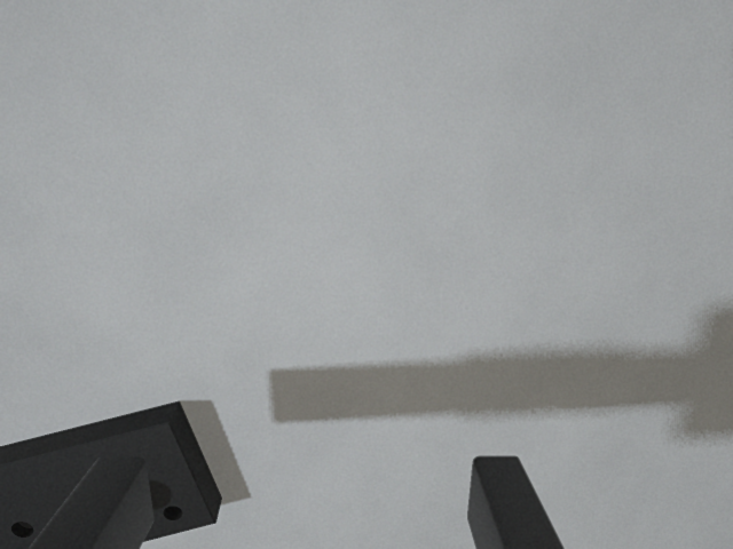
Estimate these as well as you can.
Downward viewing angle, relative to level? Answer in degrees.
70
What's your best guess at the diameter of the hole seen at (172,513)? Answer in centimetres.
0.6
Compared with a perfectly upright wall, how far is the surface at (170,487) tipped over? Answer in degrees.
90
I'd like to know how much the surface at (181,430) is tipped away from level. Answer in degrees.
89
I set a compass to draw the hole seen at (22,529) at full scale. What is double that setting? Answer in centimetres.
0.7
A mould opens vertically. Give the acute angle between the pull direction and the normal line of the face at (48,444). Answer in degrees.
90
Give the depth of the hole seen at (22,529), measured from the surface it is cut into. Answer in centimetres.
0.4
